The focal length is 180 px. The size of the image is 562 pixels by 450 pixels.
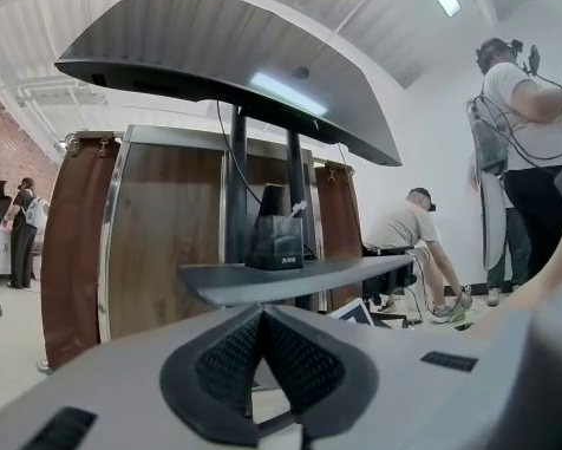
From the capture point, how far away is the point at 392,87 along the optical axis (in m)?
2.40

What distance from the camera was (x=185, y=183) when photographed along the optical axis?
56.9 centimetres

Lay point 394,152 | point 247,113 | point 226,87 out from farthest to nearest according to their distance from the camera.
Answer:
point 394,152 > point 247,113 > point 226,87

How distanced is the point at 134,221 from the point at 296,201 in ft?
1.77

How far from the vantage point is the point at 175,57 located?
0.29 metres

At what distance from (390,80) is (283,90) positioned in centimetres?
328.6

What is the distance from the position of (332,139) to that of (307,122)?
0.481 ft

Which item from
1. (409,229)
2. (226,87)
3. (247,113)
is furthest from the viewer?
(409,229)

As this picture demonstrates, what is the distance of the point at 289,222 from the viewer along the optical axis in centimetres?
30.3

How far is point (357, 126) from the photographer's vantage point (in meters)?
0.63

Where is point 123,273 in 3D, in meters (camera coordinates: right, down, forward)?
(-0.473, 0.156, 0.414)

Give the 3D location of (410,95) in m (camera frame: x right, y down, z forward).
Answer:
(2.433, -2.305, 2.440)

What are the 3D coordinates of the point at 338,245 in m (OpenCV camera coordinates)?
(0.267, 0.095, 0.820)

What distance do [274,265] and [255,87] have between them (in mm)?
448

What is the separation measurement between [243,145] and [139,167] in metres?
0.39

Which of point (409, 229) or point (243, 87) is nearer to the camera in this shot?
point (243, 87)

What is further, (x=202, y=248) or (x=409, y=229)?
(x=409, y=229)

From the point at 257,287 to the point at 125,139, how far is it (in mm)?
742

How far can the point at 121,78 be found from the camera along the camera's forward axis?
24.5cm

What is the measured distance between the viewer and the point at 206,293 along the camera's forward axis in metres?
0.14

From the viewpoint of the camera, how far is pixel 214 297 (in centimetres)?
14.1

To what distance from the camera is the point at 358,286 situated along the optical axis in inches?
33.25

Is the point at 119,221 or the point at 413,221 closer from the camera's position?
the point at 119,221
